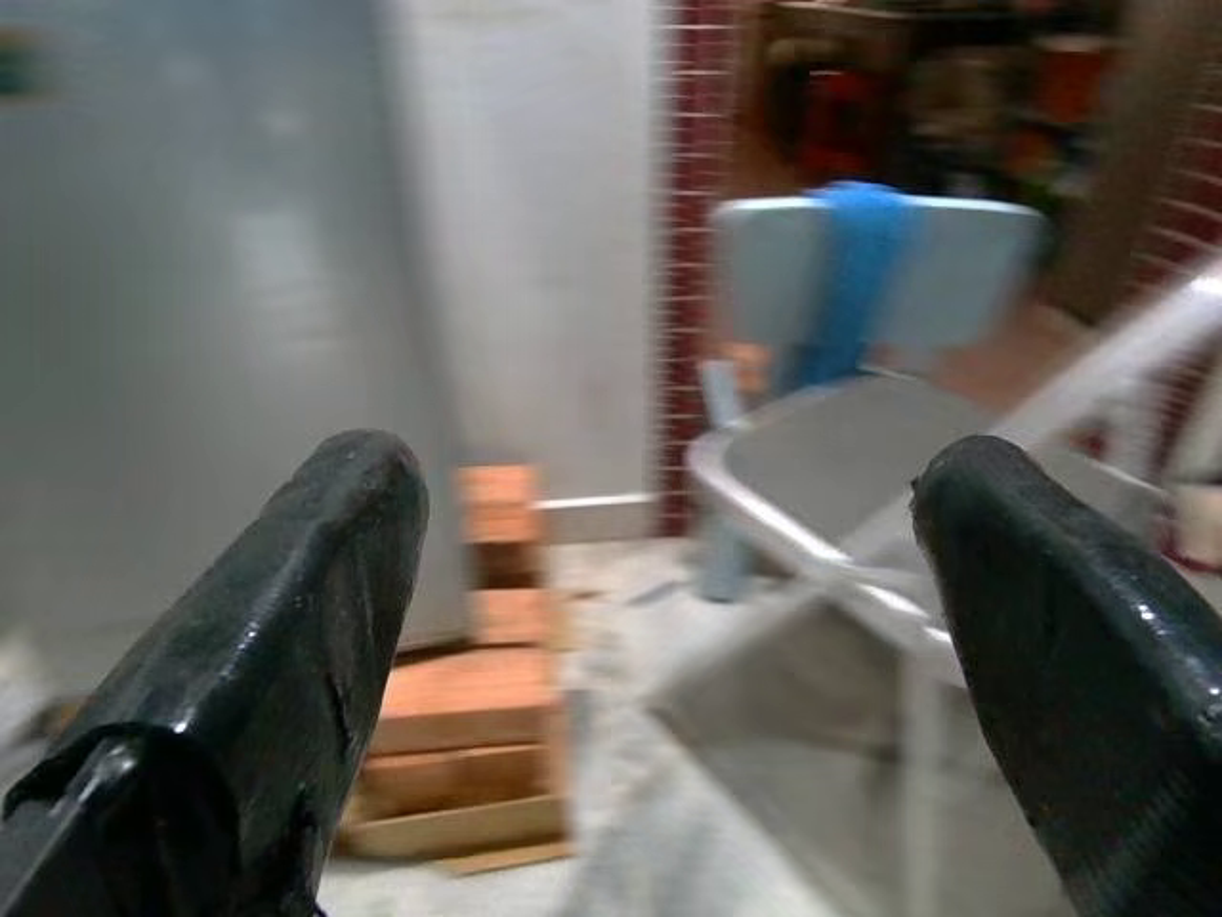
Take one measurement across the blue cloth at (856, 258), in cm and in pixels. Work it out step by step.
Real span ≈ 23.6 cm
Edges: (842, 378), (865, 184)
Span in the image = √((865 - 842)² + (378 - 184)²) = 195 px
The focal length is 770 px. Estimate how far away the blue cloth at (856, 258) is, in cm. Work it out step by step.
Distance = focal length × real span / span in the image = 770 × 23.6 / 195 = 93.2 cm
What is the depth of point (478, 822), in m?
0.870
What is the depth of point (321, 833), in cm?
6.9
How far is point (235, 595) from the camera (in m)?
0.063
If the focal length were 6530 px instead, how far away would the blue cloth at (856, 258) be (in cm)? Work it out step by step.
Distance = focal length × real span / span in the image = 6530 × 23.6 / 195 = 790.3 cm
